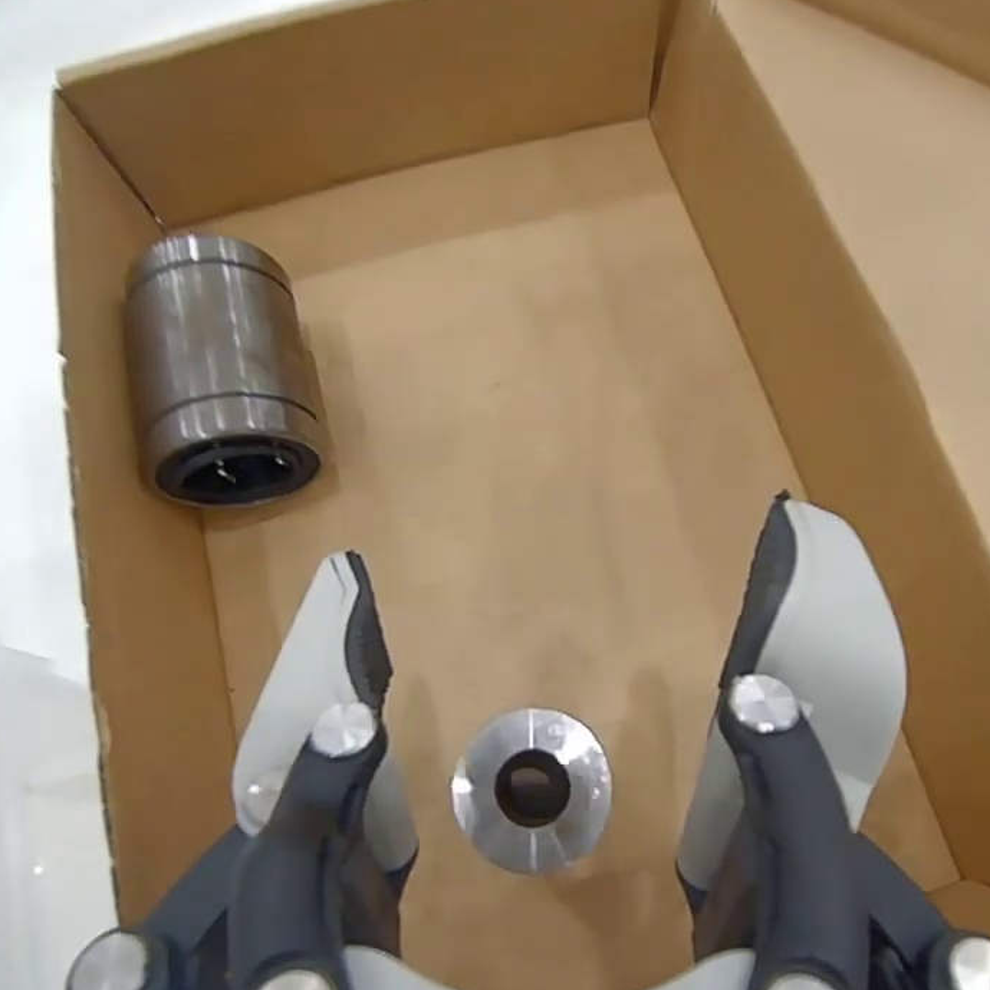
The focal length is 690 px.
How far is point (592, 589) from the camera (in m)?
0.23
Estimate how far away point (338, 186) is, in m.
0.28
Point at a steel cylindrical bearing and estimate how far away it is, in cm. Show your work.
Position in the image: (223, 375)
Edge pixels: (206, 234), (240, 504)
Apparent size = sqrt((240 - 206)**2 + (504 - 234)**2) = 272 px
Real size ~ 8.3 cm
Depth = focal length * real size / apparent size = 690 * 8.3 / 272 = 21.1 cm
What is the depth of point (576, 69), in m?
0.26
